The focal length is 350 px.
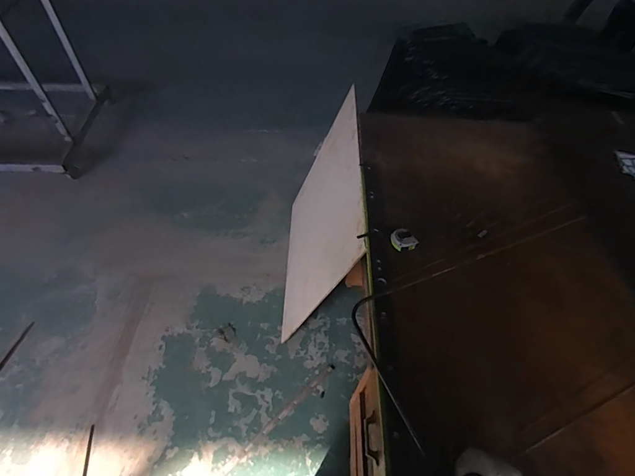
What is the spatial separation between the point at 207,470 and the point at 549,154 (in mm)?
1577

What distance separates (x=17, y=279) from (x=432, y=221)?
1809 mm

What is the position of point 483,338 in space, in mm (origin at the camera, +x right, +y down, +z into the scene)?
(324, 196, 693)

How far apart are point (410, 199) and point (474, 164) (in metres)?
0.269

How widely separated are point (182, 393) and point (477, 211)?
4.096 ft

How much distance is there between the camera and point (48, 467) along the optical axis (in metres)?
1.237

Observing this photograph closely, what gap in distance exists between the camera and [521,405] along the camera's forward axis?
27.48 inches

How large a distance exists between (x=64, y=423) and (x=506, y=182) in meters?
1.734

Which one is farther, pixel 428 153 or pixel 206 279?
pixel 206 279

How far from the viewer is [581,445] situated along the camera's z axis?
64.6 centimetres

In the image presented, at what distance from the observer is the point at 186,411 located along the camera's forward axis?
52.94 inches

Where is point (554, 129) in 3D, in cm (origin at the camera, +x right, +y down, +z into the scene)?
(86.9, -40.0, 130.2)

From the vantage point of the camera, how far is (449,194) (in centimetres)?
105.6

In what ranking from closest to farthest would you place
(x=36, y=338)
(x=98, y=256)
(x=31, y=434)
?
(x=31, y=434), (x=36, y=338), (x=98, y=256)

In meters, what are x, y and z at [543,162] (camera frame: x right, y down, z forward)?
(0.717, -0.241, 1.124)

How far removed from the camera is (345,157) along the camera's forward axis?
1.265 m

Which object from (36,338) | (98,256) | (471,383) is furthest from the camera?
(98,256)

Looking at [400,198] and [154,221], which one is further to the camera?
[154,221]

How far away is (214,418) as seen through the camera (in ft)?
4.395

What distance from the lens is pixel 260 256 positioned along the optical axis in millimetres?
1797

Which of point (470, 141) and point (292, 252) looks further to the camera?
point (292, 252)

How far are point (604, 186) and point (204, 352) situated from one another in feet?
5.084

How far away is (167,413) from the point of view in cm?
133.5
